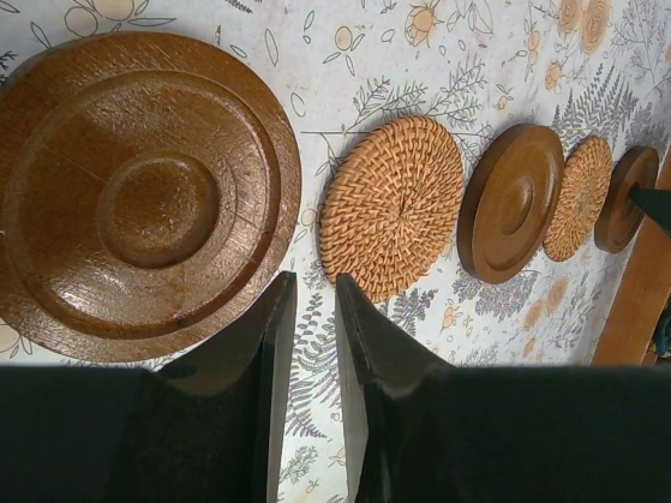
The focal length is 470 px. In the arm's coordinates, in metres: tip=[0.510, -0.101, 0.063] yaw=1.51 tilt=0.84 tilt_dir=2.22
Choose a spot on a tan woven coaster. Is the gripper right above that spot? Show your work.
Tan woven coaster: pixel (589, 166)
Where the gripper would land: (246, 241)
Error right in the image ~ 0.319 m
Error up in the image ~ -0.022 m (measured in the arm's xy plane; from this camera angle, the point appears above the landing spot)
Image right, in the arm's axes = (cos(yaw), sin(yaw)) = (cos(1.51), sin(1.51)) = (0.061, 0.998)
Image up, in the arm's axes = (-sin(yaw), cos(yaw)) = (-0.998, 0.061)
Move = error right * image right + error up * image up = 0.319 * (0.061, 0.998) + (-0.022) * (-0.998, 0.061) = (0.041, 0.317) m
Target = tip + move = (0.510, -0.101) + (0.041, 0.317) = (0.551, 0.216) m
Length of the move = sqrt(0.041**2 + 0.317**2) = 0.320 m
Lined up (within 0.02 m)? 0.320 >= 0.02, so no
